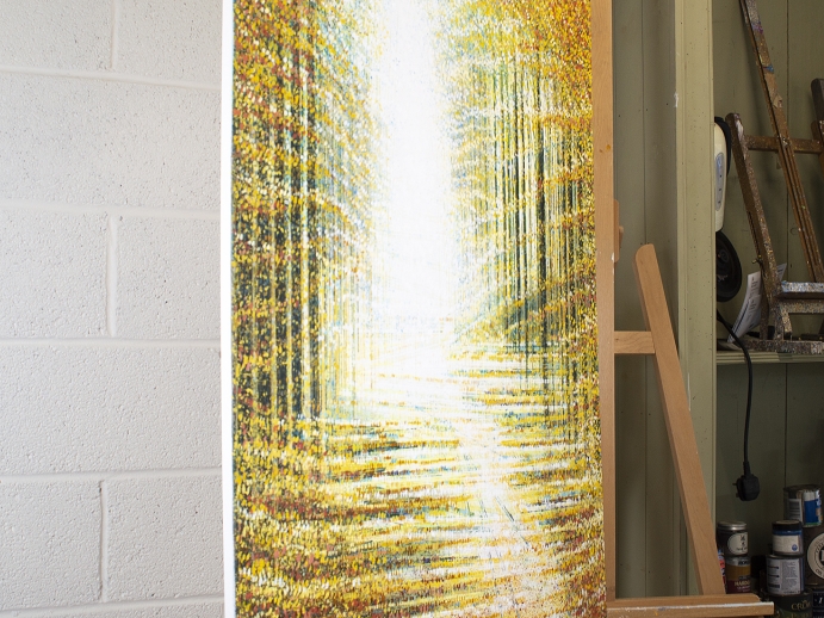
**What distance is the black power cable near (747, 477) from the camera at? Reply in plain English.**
I'd say 249 cm.

